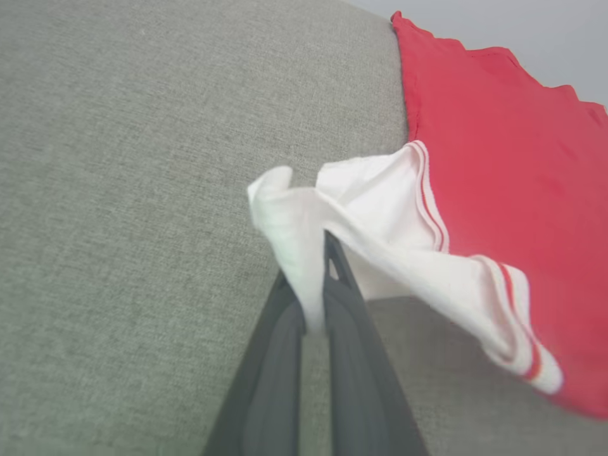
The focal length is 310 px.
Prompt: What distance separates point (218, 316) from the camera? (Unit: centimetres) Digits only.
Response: 13.1

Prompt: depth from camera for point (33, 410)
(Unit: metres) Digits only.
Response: 0.105

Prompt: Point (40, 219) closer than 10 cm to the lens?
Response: nope

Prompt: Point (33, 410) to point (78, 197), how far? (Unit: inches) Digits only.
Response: 3.2

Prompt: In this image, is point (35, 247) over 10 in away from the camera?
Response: nope

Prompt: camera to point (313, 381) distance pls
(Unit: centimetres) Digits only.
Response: 12.9

